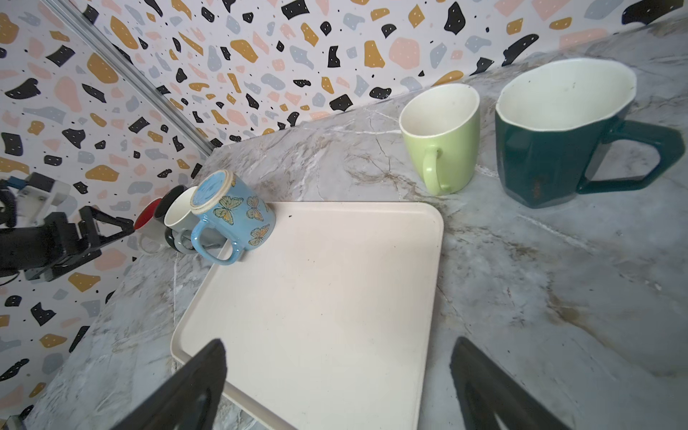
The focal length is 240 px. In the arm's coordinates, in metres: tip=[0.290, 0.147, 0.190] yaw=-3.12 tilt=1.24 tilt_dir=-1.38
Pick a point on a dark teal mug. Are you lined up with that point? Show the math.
Dark teal mug: at (559, 138)
Spot straight below the gripper: (425, 405)
Offset right in the image: about 0.149 m
Offset up in the image: about 0.133 m
Image right, in the arm's axes = (cos(yaw), sin(yaw)) = (cos(-3.12), sin(-3.12)) = (-1.000, -0.022)
Image up, in the arm's axes = (-sin(yaw), cos(yaw)) = (0.022, -1.000)
Move = offset right * image right + offset up * image up = 0.149 * (-1.000, -0.022) + 0.133 * (0.022, -1.000) = (-0.146, -0.136) m
Goal = tip + move = (0.290, 0.147) + (-0.146, -0.136) = (0.144, 0.011) m
Length of the move = sqrt((-0.146)^2 + (-0.136)^2) = 0.200 m
Lined up (within 0.02 m)? 0.200 >= 0.02, so no
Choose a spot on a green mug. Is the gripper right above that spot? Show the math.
Green mug: at (440, 138)
Spot straight below the gripper: (425, 405)
Offset right in the image: about 0.078 m
Offset up in the image: about 0.188 m
Image right, in the arm's axes = (cos(yaw), sin(yaw)) = (cos(-3.12), sin(-3.12)) = (-1.000, -0.022)
Image up, in the arm's axes = (-sin(yaw), cos(yaw)) = (0.022, -1.000)
Move = offset right * image right + offset up * image up = 0.078 * (-1.000, -0.022) + 0.188 * (0.022, -1.000) = (-0.074, -0.190) m
Goal = tip + move = (0.290, 0.147) + (-0.074, -0.190) = (0.216, -0.043) m
Length of the move = sqrt((-0.074)^2 + (-0.190)^2) = 0.204 m
Lined up (within 0.02 m)? 0.204 >= 0.02, so no
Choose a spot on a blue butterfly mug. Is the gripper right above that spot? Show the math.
Blue butterfly mug: at (232, 212)
Spot straight below the gripper: (425, 405)
Offset right in the image: about -0.223 m
Offset up in the image: about 0.223 m
Image right, in the arm's axes = (cos(yaw), sin(yaw)) = (cos(-3.12), sin(-3.12)) = (-1.000, -0.022)
Image up, in the arm's axes = (-sin(yaw), cos(yaw)) = (0.022, -1.000)
Move = offset right * image right + offset up * image up = -0.223 * (-1.000, -0.022) + 0.223 * (0.022, -1.000) = (0.228, -0.218) m
Goal = tip + move = (0.290, 0.147) + (0.228, -0.218) = (0.518, -0.071) m
Length of the move = sqrt(0.228^2 + (-0.218)^2) = 0.315 m
Lined up (within 0.02 m)? 0.315 >= 0.02, so no
